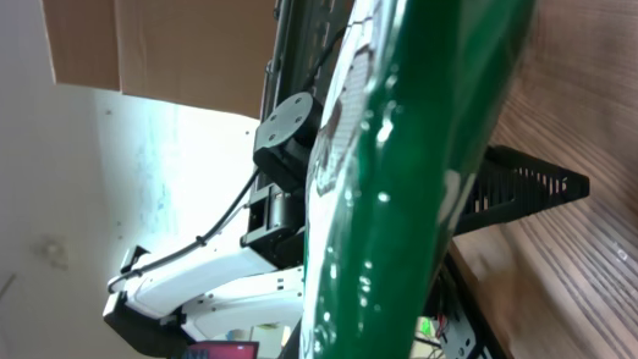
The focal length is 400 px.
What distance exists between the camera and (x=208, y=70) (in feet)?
3.198

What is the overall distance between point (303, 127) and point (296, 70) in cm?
15.2

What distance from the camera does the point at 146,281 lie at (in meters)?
0.430

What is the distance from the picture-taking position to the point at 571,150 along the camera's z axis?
0.354 meters

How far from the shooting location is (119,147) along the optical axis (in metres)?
2.678

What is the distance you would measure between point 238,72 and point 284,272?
2.111 feet

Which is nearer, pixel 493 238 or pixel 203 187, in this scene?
pixel 493 238

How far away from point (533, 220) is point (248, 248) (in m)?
0.286

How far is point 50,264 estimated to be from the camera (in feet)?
9.681

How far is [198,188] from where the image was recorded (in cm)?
291.0

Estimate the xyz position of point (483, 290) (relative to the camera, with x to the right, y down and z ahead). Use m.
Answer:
(0.196, 0.131, 0.461)

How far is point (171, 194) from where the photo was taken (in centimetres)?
289.6

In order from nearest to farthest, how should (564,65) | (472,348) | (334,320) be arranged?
(334,320), (564,65), (472,348)

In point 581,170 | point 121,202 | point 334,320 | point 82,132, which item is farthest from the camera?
point 121,202

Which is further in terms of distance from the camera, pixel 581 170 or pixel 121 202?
pixel 121 202

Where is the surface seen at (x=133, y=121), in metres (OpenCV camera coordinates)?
(-1.196, -0.377, 2.621)

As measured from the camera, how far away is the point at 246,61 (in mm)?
976

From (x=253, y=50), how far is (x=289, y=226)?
0.722 m

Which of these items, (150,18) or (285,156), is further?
(150,18)

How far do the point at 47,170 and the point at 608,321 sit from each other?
309.2 centimetres

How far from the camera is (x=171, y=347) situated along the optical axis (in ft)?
1.568

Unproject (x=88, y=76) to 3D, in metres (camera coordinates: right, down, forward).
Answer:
(-0.548, -0.247, 0.967)

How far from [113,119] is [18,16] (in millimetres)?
705
